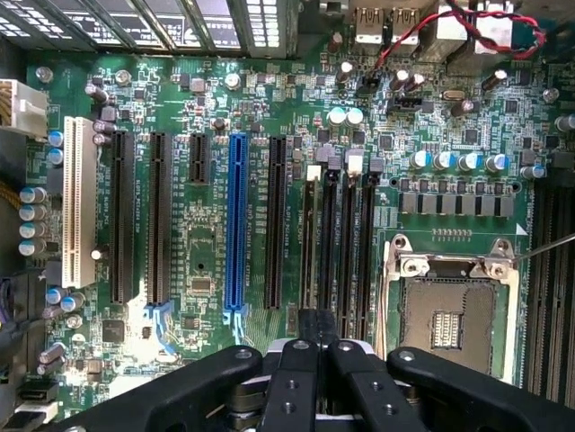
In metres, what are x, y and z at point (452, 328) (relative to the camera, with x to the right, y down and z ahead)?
(0.090, 0.059, 0.192)

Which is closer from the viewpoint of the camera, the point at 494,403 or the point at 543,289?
the point at 494,403

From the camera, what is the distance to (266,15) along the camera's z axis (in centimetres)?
14.5

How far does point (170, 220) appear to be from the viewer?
187 millimetres

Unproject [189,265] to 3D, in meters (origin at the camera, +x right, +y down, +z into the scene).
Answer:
(-0.052, 0.025, 0.190)

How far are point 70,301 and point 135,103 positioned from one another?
0.109 meters

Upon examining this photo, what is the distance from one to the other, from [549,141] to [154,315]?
0.227 meters

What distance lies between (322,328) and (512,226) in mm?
128

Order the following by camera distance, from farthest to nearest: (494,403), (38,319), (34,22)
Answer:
(38,319) > (34,22) > (494,403)

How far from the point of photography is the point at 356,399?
8.2 cm

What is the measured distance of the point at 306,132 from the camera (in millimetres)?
187

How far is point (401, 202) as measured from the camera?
0.187m

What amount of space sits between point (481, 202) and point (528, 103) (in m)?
0.060

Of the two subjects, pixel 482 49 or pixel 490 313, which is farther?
pixel 490 313

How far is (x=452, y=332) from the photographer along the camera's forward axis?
0.629ft

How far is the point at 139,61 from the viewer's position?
18.5 cm

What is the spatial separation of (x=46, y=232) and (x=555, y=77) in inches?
11.21

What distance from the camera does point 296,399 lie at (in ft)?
0.263

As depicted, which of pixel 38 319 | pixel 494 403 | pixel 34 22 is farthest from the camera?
pixel 38 319

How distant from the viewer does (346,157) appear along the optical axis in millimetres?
181

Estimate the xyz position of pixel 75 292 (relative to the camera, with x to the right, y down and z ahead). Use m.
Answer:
(-0.113, 0.039, 0.188)

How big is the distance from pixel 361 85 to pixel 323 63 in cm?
2.6
